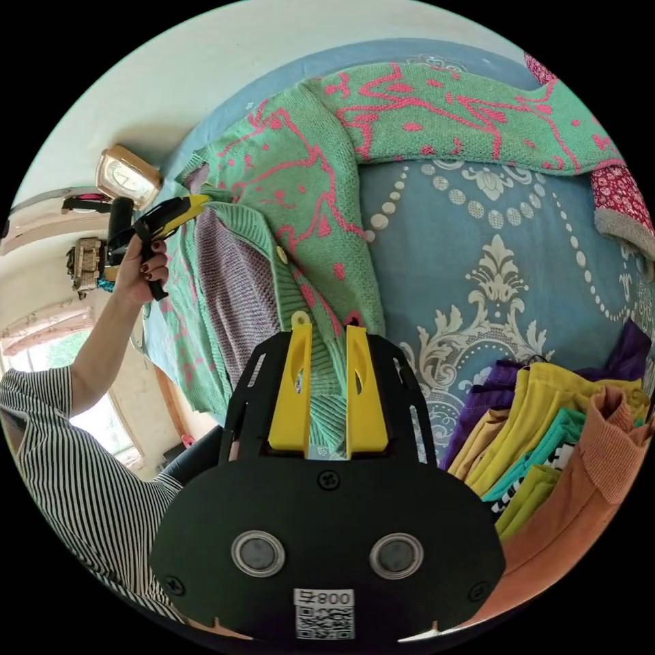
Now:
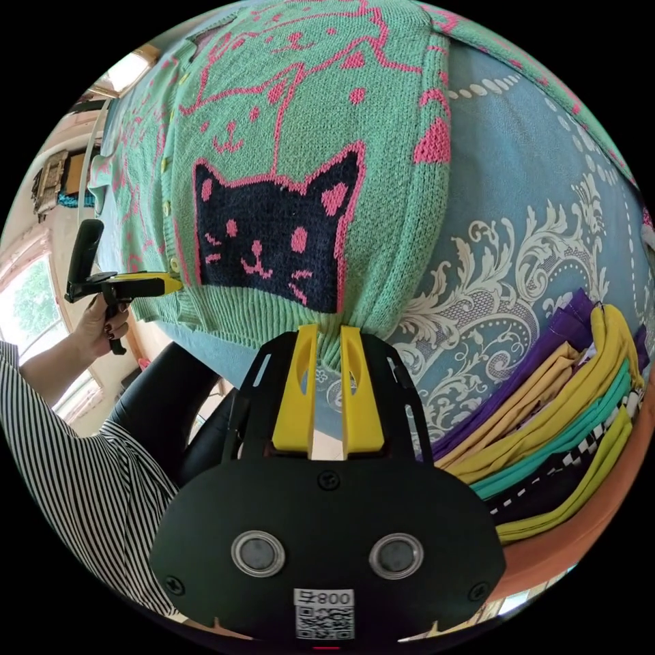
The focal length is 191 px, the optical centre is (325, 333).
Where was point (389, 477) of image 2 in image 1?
on the gripper
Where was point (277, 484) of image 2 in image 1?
on the gripper
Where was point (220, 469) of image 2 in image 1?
on the gripper
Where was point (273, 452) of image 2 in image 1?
on the gripper
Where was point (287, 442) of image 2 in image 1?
on the gripper
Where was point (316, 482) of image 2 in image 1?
on the gripper
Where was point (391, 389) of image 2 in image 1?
on the gripper
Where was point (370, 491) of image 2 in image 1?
on the gripper
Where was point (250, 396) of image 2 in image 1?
on the gripper
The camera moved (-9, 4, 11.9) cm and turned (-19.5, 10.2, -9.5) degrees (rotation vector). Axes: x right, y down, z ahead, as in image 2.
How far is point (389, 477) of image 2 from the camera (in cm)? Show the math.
In image 1: it moves with the camera, so can't triangulate
Depth ≈ 4.5 cm
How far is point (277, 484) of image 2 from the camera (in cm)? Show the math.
In image 1: it moves with the camera, so can't triangulate
Depth ≈ 4.3 cm
